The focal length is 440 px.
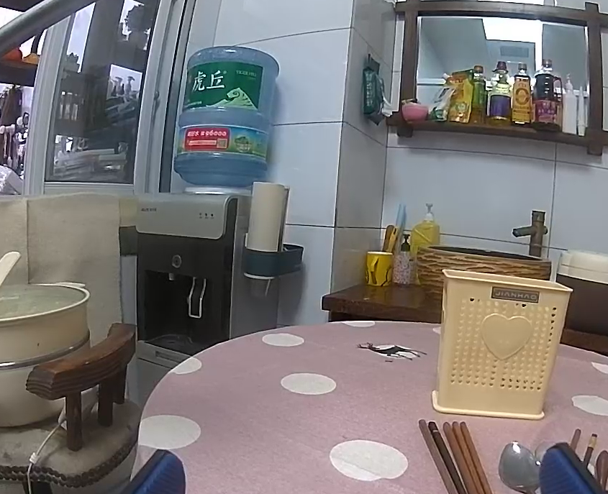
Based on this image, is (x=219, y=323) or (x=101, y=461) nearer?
(x=101, y=461)

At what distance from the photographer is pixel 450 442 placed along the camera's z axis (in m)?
0.375

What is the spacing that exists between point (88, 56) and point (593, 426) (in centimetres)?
138.6

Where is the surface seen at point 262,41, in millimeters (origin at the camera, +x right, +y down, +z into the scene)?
(-151, -676, 1329)

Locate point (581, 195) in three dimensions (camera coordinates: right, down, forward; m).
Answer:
(0.912, -0.208, 1.263)

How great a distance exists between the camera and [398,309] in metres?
1.086

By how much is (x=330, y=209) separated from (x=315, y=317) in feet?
1.029

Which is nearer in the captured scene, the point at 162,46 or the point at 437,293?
the point at 437,293

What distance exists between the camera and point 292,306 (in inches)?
51.24

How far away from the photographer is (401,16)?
4.945 ft

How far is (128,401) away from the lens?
69.2 centimetres

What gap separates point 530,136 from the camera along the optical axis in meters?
1.298

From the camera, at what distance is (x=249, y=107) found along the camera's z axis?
44.60 inches

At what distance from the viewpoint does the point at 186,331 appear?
1148mm

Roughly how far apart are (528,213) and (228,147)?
97.9 centimetres

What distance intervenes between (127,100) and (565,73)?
1.431m

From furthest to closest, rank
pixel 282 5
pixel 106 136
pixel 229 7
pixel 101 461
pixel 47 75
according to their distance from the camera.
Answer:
pixel 229 7 > pixel 282 5 > pixel 106 136 > pixel 47 75 > pixel 101 461

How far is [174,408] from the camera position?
1.449 ft

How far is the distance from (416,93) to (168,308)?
110.2 cm

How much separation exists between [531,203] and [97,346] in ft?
4.393

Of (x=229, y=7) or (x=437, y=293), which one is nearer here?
(x=437, y=293)

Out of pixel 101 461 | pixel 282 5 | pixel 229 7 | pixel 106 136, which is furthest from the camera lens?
pixel 229 7

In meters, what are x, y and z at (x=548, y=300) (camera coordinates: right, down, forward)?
(0.260, 0.050, 0.418)
